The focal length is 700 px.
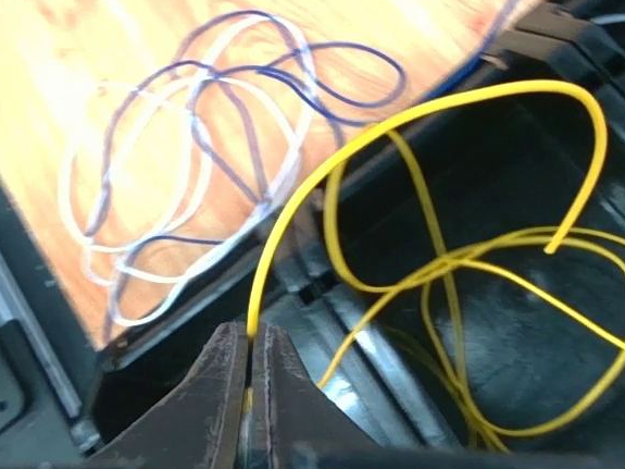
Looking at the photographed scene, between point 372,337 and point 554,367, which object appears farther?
point 554,367

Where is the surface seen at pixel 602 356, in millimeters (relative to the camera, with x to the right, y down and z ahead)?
(119, 51, 298)

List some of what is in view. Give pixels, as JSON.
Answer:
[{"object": "yellow cable", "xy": [476, 263]}]

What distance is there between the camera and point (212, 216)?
0.368m

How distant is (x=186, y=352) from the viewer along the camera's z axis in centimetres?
33.8

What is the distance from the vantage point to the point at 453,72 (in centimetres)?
31.3

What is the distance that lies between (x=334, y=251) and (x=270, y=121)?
0.123 metres

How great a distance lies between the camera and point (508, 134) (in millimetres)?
325

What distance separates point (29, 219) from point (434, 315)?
24.0cm

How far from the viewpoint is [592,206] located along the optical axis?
31.0 cm

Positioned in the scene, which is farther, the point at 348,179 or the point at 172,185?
the point at 172,185

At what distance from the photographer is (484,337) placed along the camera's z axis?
314 millimetres

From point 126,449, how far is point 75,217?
13.22 inches

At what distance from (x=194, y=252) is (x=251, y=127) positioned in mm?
72

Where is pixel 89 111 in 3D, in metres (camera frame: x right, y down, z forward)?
(-0.130, -0.072, 0.401)

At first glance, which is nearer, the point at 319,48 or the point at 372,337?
the point at 372,337

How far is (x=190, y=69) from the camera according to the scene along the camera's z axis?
38.6cm

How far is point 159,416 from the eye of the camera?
9.2 cm
